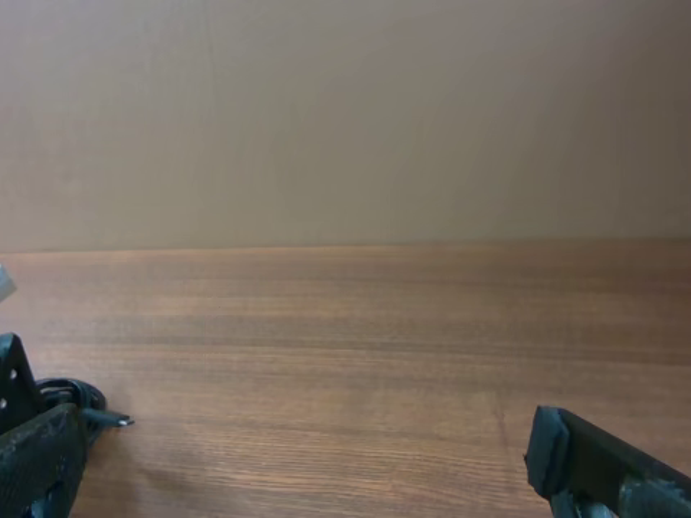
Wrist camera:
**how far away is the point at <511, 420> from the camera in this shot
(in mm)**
Roughly 339 millimetres.

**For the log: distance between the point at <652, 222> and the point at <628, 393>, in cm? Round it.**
I get 32 centimetres.

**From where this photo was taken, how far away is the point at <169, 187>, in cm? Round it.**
Around 62 centimetres.

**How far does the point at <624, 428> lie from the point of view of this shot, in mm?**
About 329 millimetres from the camera.

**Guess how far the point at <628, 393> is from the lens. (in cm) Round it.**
Approximately 36 centimetres.

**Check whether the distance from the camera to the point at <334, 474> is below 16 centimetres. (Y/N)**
N.

